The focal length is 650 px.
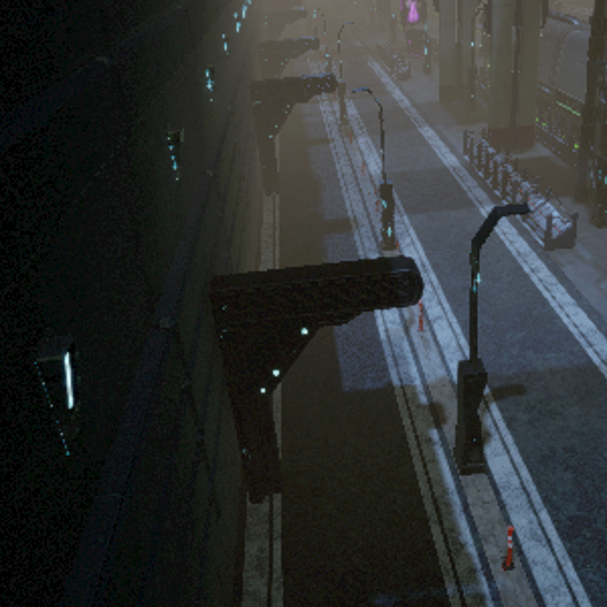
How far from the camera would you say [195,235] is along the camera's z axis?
1056cm

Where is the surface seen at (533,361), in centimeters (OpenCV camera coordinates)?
(582, 143, 1642)

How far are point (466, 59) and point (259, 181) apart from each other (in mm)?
17309

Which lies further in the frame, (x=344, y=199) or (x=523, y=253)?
(x=344, y=199)

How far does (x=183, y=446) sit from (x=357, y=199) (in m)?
20.8

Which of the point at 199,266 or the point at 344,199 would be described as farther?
the point at 344,199

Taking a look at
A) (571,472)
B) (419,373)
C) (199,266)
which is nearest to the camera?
(199,266)

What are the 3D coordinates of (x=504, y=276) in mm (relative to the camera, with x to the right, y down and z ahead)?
(6346, -895, 20345)

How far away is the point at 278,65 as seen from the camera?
37557 mm

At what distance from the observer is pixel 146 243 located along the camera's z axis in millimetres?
8003

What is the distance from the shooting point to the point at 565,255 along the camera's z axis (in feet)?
69.2

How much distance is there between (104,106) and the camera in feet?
20.0

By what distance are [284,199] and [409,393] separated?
1467cm

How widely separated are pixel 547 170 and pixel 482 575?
21.1m

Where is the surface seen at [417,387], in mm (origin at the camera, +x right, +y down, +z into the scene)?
(2816, 2041, 16028)

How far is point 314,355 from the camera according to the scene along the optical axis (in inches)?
696

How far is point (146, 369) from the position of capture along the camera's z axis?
7285 mm

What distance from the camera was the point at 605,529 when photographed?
1189 centimetres

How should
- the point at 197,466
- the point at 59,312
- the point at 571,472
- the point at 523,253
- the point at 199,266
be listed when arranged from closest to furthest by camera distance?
1. the point at 59,312
2. the point at 197,466
3. the point at 199,266
4. the point at 571,472
5. the point at 523,253

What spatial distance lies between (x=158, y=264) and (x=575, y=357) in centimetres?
1192

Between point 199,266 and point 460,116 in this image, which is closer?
point 199,266

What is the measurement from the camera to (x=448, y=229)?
23815 mm

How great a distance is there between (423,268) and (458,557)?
445 inches
